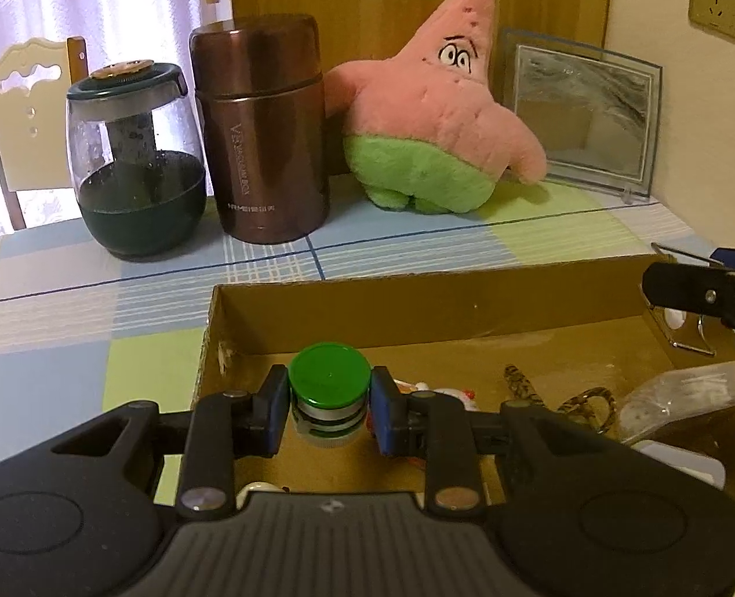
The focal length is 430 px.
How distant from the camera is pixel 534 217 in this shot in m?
0.42

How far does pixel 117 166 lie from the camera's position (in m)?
0.31

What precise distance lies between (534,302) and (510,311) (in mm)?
18

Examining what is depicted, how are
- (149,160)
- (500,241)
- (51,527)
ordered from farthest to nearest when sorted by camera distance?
(500,241) → (149,160) → (51,527)

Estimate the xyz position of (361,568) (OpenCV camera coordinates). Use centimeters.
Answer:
(0.0, 3.6, 4.9)

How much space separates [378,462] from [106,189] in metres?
0.30

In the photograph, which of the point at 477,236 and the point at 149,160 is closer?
the point at 149,160

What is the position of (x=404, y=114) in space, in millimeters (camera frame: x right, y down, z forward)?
(33, -156, 346)

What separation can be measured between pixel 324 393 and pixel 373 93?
12.02 inches

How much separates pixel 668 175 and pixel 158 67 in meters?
0.60

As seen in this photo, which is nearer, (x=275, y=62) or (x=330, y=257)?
(x=275, y=62)

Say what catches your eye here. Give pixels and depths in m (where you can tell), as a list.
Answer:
- small red-white toy (456,394)
- chair (31,122): 0.738 m
- green lid (329,383): 0.145 m
- white container (674,461)
- patterned hair clip (522,383): 0.256 m
- pink star plush (436,116): 0.338 m

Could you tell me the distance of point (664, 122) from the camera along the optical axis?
432 mm

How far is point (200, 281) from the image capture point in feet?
1.11

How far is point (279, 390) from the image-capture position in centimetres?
12.8

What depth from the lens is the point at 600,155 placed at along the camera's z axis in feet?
1.49

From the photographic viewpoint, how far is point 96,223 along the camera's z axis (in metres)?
0.31

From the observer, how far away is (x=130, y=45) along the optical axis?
3.005 ft
